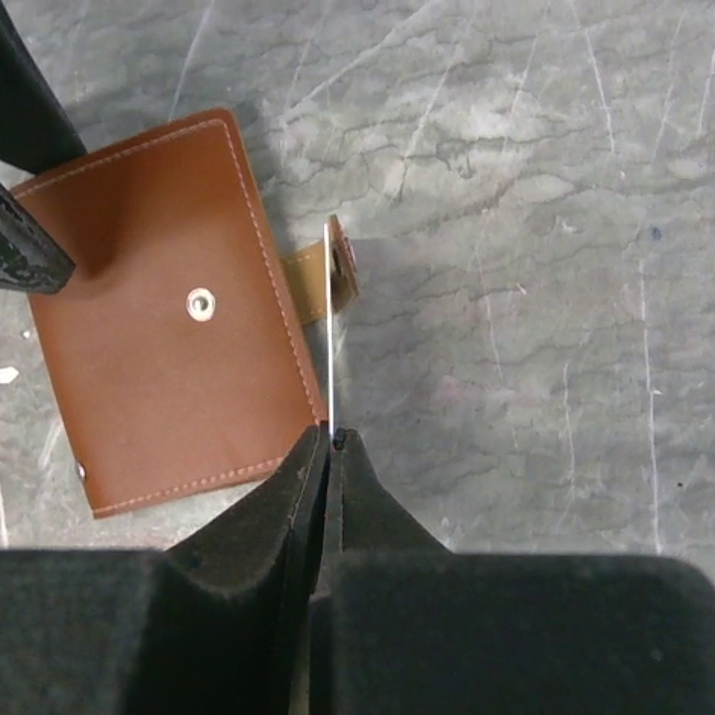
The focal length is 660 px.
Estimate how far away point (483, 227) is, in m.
0.191
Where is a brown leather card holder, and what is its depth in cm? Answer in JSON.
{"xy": [168, 326], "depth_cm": 19.3}
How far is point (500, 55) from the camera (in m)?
0.189
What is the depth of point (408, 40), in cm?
19.2
